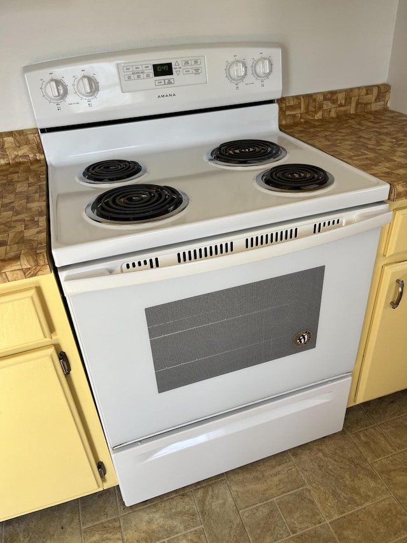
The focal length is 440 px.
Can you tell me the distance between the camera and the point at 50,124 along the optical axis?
1288 millimetres

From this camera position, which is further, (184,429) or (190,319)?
(184,429)

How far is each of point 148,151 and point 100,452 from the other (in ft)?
3.00

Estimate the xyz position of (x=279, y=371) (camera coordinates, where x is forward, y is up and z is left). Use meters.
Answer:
(1.22, -0.28, -0.21)

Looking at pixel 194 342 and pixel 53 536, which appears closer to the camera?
pixel 194 342

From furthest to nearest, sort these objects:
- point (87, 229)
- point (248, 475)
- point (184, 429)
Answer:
point (248, 475) > point (184, 429) > point (87, 229)

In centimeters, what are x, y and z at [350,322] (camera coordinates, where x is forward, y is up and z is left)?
(124, -14, -42)

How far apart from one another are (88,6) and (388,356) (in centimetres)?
140

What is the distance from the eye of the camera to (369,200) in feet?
3.46

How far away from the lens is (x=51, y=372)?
1.02 meters

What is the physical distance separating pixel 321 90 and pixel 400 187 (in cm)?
72

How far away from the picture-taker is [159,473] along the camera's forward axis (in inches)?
49.8

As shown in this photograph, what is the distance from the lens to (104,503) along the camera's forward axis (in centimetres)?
138

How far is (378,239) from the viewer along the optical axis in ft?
3.68

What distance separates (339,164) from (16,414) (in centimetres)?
105

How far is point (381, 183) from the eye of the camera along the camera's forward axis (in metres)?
1.06

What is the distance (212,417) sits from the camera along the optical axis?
48.9 inches

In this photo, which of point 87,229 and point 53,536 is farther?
point 53,536

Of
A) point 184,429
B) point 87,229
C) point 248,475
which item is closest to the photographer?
point 87,229

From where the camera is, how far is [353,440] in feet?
4.99

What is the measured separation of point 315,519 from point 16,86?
5.13 ft

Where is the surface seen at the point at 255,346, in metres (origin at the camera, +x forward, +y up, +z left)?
(1.14, -0.20, -0.14)

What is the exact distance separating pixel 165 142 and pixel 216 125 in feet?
0.59
